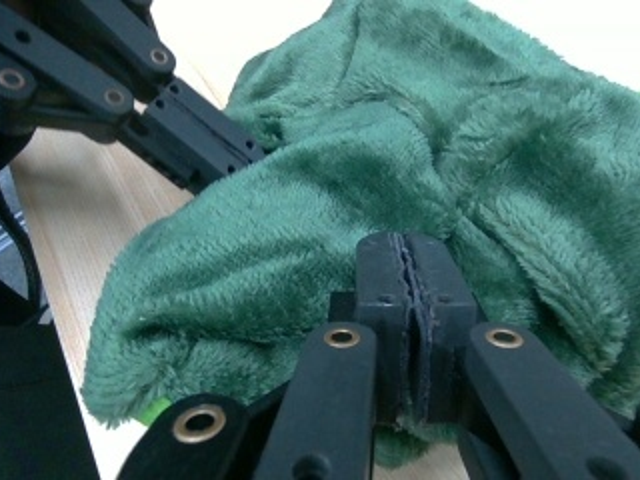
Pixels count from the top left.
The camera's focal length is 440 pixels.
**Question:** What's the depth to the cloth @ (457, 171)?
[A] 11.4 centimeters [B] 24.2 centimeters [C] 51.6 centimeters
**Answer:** [A] 11.4 centimeters

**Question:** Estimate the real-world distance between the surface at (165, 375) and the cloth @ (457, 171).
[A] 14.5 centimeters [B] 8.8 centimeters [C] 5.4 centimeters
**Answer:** [B] 8.8 centimeters

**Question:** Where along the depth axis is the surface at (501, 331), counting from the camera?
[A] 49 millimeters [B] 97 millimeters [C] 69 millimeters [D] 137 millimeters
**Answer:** [C] 69 millimeters

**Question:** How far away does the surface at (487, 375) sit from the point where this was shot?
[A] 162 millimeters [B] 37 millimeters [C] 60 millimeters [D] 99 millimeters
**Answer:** [C] 60 millimeters

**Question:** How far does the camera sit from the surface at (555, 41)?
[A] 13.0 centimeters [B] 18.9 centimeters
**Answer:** [B] 18.9 centimeters

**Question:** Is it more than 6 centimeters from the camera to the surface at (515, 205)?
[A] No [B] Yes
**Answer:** [B] Yes

